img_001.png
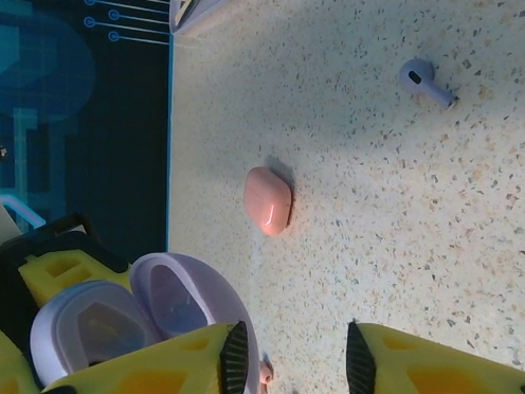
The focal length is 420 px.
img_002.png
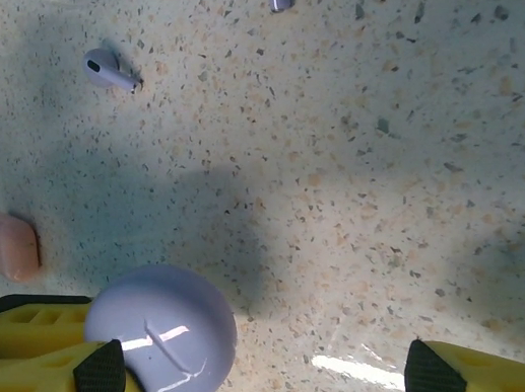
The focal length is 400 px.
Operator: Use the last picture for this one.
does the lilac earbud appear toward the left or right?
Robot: Left.
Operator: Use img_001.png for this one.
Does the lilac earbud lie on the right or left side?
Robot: Right.
